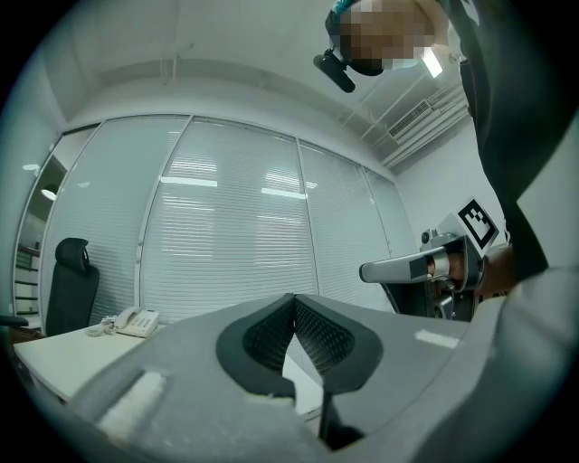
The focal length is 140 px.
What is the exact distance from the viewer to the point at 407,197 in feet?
6.899

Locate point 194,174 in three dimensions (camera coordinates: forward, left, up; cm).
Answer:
(79.6, 67.0, 39.2)

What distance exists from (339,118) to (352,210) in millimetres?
1973

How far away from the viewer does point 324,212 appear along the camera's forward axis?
1166mm

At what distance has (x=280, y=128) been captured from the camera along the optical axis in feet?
4.218

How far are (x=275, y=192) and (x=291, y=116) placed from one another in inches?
50.26

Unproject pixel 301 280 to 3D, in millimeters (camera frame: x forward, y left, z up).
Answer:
(893, -72, -344)

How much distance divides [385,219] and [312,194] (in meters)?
1.183

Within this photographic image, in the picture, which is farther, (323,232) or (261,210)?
(323,232)

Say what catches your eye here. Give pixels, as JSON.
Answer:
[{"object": "office chair", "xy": [68, 287]}, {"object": "telephone", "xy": [134, 321]}, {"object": "white table", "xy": [50, 360]}]

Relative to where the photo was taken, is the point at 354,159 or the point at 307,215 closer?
the point at 307,215

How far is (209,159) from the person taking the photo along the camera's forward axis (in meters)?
0.873

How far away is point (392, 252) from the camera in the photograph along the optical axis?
1.459 metres

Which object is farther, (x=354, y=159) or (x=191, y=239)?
(x=354, y=159)

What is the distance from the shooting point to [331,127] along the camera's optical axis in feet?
5.878

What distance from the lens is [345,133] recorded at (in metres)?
1.936

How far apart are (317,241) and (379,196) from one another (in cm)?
139.6

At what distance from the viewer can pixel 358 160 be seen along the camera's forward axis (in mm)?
1777
